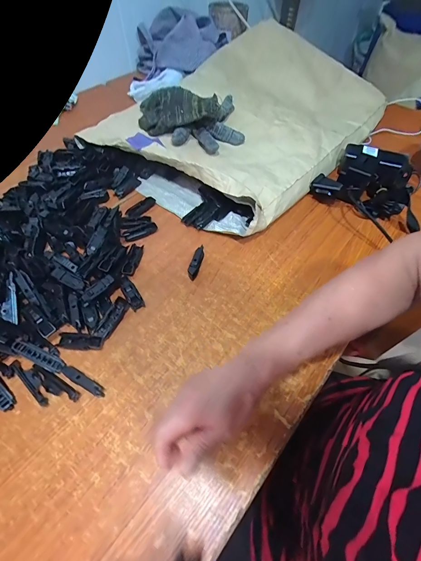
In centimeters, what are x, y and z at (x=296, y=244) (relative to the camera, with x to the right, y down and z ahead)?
(16.3, -6.9, 52.7)

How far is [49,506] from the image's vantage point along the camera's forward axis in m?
0.313

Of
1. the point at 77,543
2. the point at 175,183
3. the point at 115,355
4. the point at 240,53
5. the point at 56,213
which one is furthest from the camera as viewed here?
the point at 240,53

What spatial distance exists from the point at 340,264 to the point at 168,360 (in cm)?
34.4

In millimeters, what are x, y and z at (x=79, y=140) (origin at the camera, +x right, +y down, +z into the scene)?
(-303, -325, 649)

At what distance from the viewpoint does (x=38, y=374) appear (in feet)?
1.265

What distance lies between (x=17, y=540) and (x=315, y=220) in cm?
62.9

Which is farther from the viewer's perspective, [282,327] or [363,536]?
[282,327]

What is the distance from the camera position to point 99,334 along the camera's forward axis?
0.420 meters

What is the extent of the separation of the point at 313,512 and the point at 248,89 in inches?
34.98

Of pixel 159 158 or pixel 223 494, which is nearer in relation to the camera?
pixel 223 494

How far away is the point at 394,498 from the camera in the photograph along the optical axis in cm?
20.5

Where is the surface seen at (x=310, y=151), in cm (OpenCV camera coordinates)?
(21.8, -28.2, 61.0)

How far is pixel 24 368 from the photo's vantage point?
1.293ft

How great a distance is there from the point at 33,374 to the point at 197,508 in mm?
270

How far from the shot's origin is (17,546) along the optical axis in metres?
0.295

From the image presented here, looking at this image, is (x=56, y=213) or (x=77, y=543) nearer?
(x=77, y=543)

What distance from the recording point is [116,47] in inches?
34.56

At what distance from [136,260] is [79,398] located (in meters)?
0.236

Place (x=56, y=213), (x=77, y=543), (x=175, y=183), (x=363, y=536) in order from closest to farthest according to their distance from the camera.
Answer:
(x=363, y=536) < (x=77, y=543) < (x=56, y=213) < (x=175, y=183)

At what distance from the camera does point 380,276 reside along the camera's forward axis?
0.966 feet

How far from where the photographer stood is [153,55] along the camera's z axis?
34.60 inches

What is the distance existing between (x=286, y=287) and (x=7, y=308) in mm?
433
